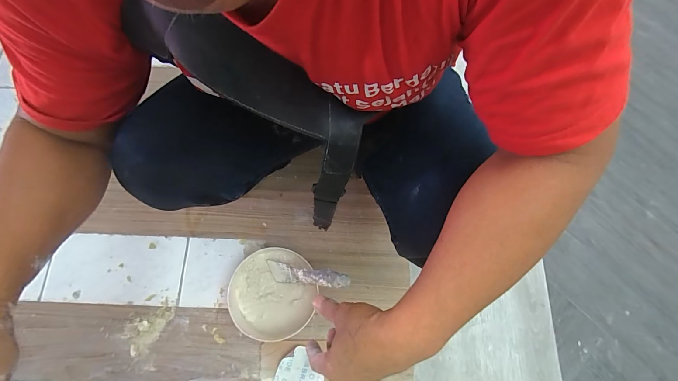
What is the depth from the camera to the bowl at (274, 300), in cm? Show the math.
Opposite edges: (272, 246), (272, 342)
Actual span parallel to the image plane ≈ 20.3 cm
Span in the image = 342 - 246 = 96 px
Focal length ≈ 300 px
Depth = focal length · actual span / span in the image = 300 · 20.3 / 96 = 63.4 cm
